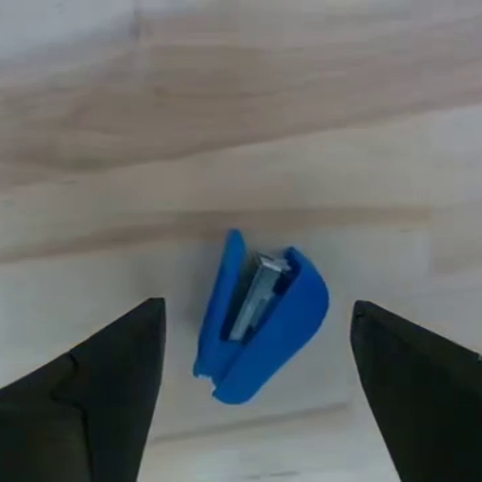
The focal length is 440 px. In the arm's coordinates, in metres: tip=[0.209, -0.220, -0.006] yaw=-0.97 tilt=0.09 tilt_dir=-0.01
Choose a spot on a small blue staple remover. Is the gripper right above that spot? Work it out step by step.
Small blue staple remover: pixel (267, 308)
Going straight down, the gripper lands at: (261, 317)
Gap right in the picture ≈ 0.001 m
Gap up in the picture ≈ 0.004 m
Picture right, in the arm's axes = (cos(yaw), sin(yaw)) = (cos(-0.97), sin(-0.97)) = (0.565, -0.825)
Picture up, in the arm's axes = (-sin(yaw), cos(yaw)) = (0.825, 0.565)
Move = gap right × picture right + gap up × picture up = 0.001 × (0.565, -0.825) + 0.004 × (0.825, 0.565) = (0.004, 0.001) m
Goal = tip + move = (0.209, -0.220) + (0.004, 0.001) = (0.213, -0.219) m
Distance to move = √(0.004² + 0.001²) = 0.004 m
Lined up (within 0.02 m)? 0.004 < 0.02, so yes
